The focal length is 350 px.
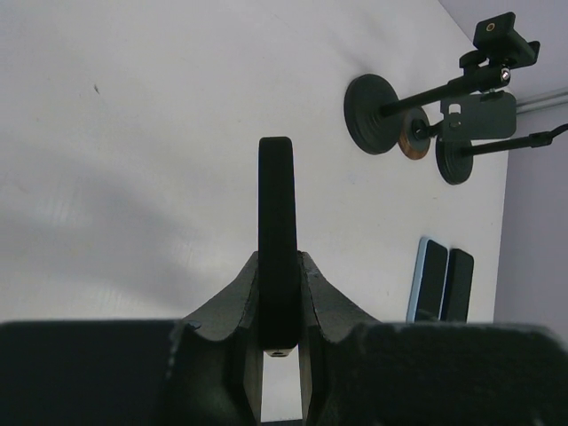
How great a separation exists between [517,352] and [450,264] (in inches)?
25.37

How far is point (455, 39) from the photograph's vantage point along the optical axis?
2.156 ft

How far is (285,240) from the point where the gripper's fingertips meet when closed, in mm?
38

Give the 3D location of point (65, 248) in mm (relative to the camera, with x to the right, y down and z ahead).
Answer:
(-171, 23, 268)

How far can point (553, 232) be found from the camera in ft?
2.402

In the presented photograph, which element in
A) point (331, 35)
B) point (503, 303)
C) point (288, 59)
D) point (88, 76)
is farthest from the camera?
point (503, 303)

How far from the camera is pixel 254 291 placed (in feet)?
0.326

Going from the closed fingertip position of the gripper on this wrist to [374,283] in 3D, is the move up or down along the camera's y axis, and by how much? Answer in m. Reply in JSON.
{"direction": "down", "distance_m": 0.074}

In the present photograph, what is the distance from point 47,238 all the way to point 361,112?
1.244ft

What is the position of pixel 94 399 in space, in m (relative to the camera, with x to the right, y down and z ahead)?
(-0.017, 0.016, 0.030)

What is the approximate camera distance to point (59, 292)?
26.4cm

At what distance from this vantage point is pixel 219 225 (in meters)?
0.348

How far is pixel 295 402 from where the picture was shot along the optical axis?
399 mm

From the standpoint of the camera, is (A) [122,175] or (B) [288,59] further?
(B) [288,59]

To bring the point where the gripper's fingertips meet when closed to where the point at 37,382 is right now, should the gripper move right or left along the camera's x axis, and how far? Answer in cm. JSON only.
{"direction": "left", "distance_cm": 2.0}

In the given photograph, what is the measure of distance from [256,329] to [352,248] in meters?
0.389

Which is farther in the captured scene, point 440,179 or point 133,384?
point 440,179

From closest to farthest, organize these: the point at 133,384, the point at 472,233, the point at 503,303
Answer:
1. the point at 133,384
2. the point at 472,233
3. the point at 503,303

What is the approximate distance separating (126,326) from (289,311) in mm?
75

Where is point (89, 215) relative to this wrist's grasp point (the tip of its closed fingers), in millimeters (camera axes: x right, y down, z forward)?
(-157, -20, 129)

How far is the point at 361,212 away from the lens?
0.477m

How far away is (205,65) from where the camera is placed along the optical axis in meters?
0.343

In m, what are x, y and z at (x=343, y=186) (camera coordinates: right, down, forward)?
(0.075, -0.042, 0.457)

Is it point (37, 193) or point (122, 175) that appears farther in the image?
point (122, 175)

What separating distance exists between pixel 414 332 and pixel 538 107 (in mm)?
1014

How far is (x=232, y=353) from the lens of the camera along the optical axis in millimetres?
54

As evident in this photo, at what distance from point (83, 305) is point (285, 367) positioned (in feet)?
0.727
